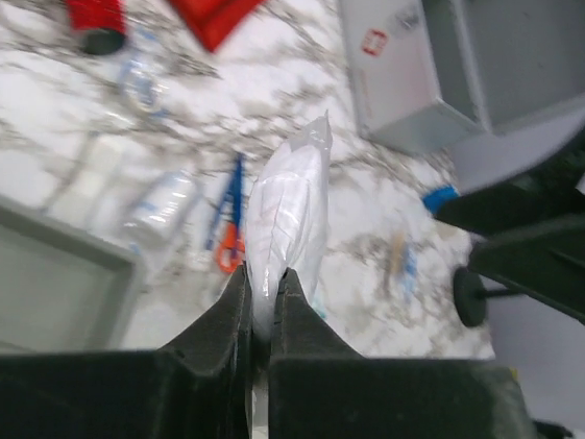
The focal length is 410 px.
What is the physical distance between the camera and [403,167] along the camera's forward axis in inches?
25.58

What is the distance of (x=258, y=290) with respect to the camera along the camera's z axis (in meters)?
0.117

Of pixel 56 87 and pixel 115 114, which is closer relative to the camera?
pixel 56 87

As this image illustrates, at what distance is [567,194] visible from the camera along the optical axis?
265 mm

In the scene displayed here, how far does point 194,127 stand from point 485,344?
0.632 meters

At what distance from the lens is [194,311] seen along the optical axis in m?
0.328

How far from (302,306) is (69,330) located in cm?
21.9

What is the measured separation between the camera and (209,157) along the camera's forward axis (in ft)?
1.232

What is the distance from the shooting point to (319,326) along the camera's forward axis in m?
0.090

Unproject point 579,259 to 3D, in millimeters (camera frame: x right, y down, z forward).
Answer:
(131, 18, 185)

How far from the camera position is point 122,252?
26.2cm

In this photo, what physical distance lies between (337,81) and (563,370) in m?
0.628

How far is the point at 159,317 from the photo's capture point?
30.6cm

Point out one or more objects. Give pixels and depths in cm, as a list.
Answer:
- white plastic packet (289, 206): 14.5 cm

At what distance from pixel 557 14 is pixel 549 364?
1.877 feet

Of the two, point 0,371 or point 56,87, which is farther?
point 56,87

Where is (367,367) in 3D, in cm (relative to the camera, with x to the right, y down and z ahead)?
(0.6, 1.2, 3.3)

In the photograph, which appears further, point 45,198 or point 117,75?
point 117,75
